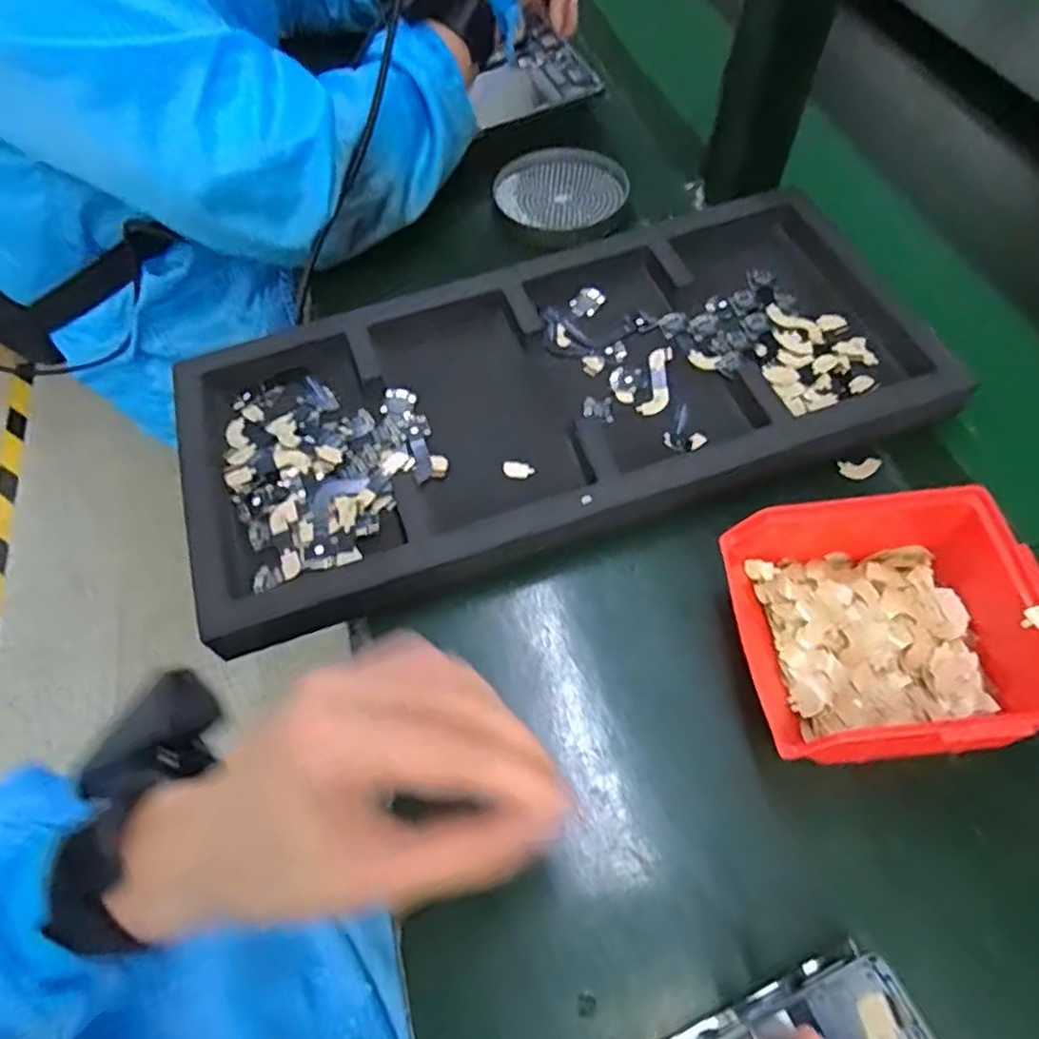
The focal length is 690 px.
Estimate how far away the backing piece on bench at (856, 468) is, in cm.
44.2
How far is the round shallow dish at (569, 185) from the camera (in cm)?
60.0
